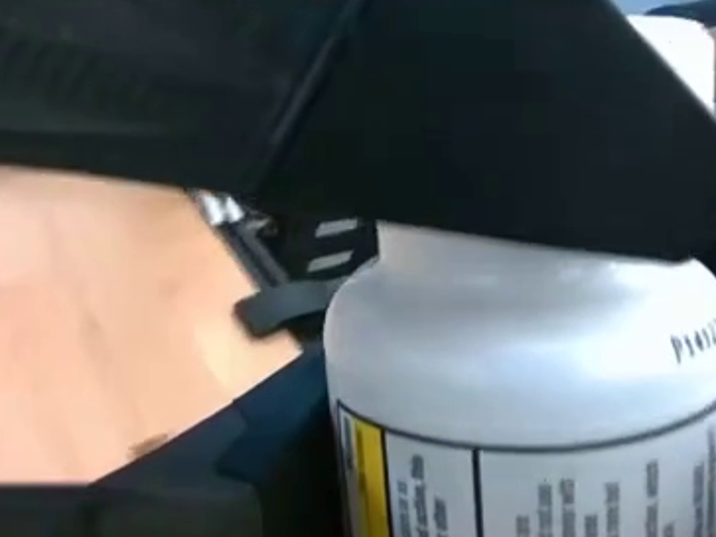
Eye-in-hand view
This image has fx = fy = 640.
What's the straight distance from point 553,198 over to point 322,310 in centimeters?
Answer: Point 322,310 lies at a distance from point 553,198 of about 29.7 centimetres.
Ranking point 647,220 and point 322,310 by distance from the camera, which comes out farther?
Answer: Checking point 647,220 against point 322,310, the farther from the camera turns out to be point 322,310.
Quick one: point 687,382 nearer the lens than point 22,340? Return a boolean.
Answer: true
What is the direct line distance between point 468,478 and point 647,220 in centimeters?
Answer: Measured in 3D, the distance from point 468,478 to point 647,220 is 3.2 centimetres.
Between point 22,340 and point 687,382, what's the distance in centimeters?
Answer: Going straight from point 22,340 to point 687,382 covers 31.7 centimetres.
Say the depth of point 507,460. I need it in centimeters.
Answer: The picture puts point 507,460 at a depth of 6.2 centimetres.
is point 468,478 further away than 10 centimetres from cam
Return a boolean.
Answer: false
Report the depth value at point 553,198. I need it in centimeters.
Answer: Point 553,198 appears at a camera distance of 5.9 centimetres.
